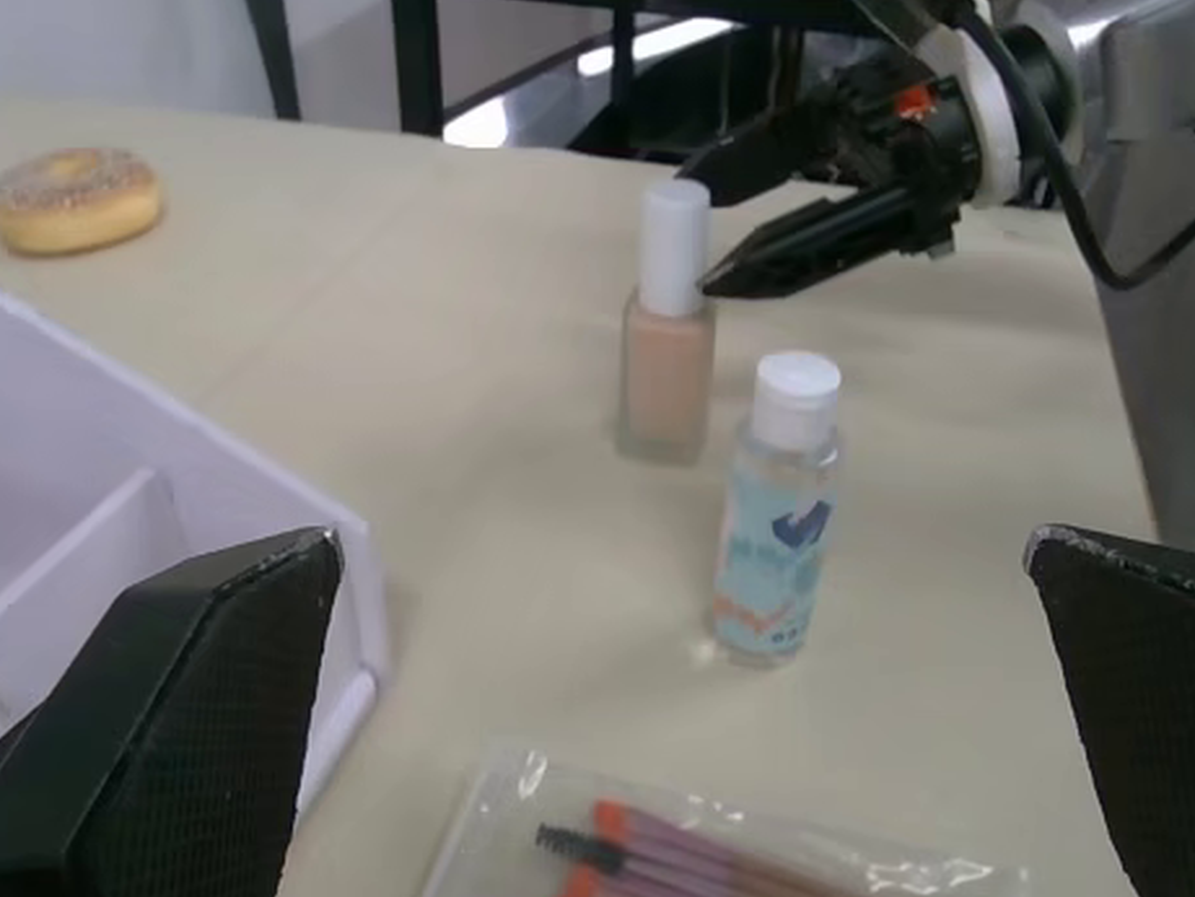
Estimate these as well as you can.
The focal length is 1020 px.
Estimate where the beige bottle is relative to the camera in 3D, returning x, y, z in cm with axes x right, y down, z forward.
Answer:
(3.0, -5.6, 37.7)
